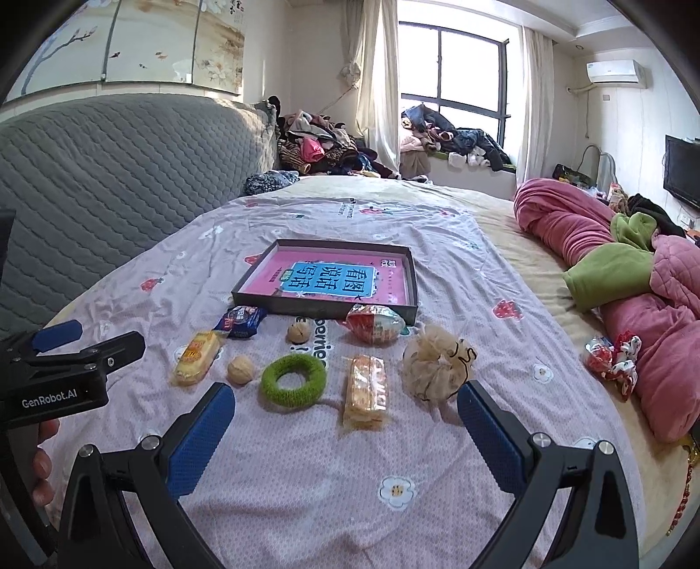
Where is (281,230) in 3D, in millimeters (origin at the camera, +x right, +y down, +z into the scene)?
(-179, -207, 697)

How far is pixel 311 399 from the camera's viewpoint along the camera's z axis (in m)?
0.261

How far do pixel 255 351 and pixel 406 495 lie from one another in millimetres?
258

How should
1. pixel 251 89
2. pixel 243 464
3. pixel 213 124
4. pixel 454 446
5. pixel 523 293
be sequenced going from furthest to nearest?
pixel 251 89, pixel 213 124, pixel 523 293, pixel 454 446, pixel 243 464

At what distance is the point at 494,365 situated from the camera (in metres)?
0.311

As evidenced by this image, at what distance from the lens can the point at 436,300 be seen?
0.455 meters

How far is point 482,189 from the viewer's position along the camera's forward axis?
2.516 meters

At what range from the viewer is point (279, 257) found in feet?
1.910

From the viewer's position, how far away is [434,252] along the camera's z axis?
612mm

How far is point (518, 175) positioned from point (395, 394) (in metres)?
3.080

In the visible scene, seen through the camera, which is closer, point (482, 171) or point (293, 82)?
point (293, 82)

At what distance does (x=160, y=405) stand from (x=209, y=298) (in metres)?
0.239

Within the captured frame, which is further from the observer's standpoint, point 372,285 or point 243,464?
point 372,285

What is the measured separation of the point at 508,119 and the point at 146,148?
3.800 meters

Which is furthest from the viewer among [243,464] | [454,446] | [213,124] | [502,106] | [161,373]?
[502,106]

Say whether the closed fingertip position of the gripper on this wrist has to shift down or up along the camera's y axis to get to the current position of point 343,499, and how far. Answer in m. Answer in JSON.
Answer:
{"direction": "down", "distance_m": 0.126}

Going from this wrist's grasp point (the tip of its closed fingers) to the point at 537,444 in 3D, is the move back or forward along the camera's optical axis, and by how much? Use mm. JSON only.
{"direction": "back", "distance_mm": 70}

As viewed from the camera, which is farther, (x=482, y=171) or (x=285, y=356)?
(x=482, y=171)

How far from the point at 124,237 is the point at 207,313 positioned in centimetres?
51.7

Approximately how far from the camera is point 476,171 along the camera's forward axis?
7.959 feet

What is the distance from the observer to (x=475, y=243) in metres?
0.676

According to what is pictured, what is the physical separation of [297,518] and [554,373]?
0.362m

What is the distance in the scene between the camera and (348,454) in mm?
222

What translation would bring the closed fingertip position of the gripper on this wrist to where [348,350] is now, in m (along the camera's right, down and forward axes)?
(0.000, 0.021, 0.219)

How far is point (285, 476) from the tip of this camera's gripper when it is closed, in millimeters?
144

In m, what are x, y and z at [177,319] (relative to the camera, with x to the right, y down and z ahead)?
(-0.283, 0.021, 0.385)

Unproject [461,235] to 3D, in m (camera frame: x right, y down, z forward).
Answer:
(0.337, -0.210, 0.724)
